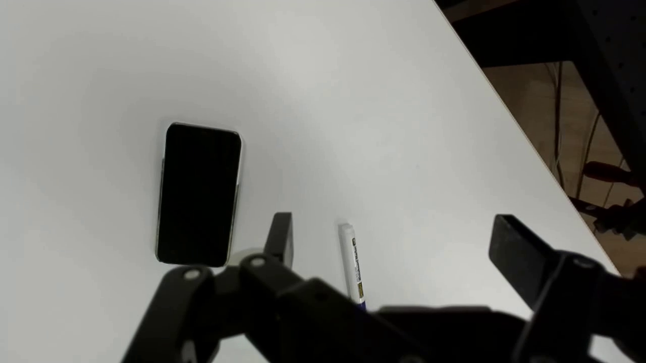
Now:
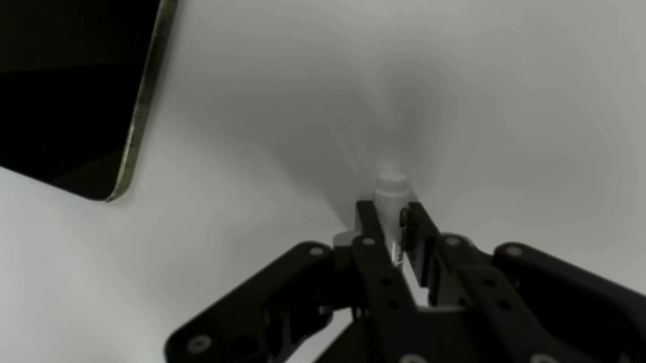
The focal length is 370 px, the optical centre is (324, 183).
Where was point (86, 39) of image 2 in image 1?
[208, 207]
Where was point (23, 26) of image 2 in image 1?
[183, 209]
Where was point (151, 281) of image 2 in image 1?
hidden
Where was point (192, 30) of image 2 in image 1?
[245, 193]
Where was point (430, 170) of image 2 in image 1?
[347, 217]
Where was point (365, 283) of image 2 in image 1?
on the gripper
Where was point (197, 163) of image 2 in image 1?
[255, 240]
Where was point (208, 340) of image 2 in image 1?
on the gripper
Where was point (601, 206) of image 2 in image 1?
[415, 212]
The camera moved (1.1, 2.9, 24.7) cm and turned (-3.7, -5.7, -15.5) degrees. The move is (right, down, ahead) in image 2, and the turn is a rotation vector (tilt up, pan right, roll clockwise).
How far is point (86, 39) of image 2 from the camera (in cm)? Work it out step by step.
Match in image 1: (208, 207)
Lens distortion: small
Without the rotation = (208, 207) rotated by (3.7, 5.7, 15.5) degrees = (248, 157)
Disparity in x = 248 - 86 = 162 px
Pixels from centre = 248 - 324 = -76 px
Depth = (focal length · move right - pixels from centre · move ahead) / disparity = (370 · 1.1 - (-76) · 24.7) / 162 = (407 - (-1877.2)) / 162 = 2284.2 / 162 = 14.1 cm
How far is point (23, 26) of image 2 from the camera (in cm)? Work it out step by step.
Match in image 1: (183, 209)
Lens distortion: small
Without the rotation = (183, 209) rotated by (3.7, 5.7, 15.5) degrees = (225, 152)
Disparity in x = 225 - 23 = 202 px
Pixels from centre = 225 - 324 = -99 px
Depth = (focal length · move right - pixels from centre · move ahead) / disparity = (370 · 1.1 - (-99) · 24.7) / 202 = (407 - (-2445.3)) / 202 = 2852.3 / 202 = 14.1 cm
